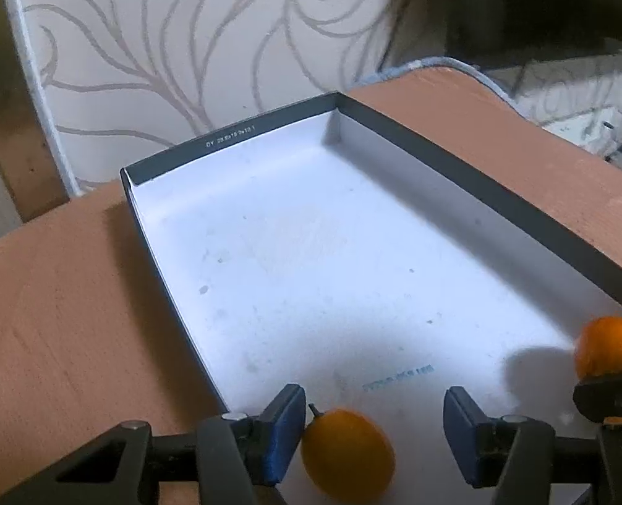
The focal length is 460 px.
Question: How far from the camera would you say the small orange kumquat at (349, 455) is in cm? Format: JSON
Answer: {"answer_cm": 13.5}

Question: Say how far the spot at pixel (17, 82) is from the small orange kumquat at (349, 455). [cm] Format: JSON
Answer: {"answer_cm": 39.3}

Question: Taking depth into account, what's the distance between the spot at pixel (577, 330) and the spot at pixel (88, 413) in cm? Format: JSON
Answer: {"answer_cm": 24.9}

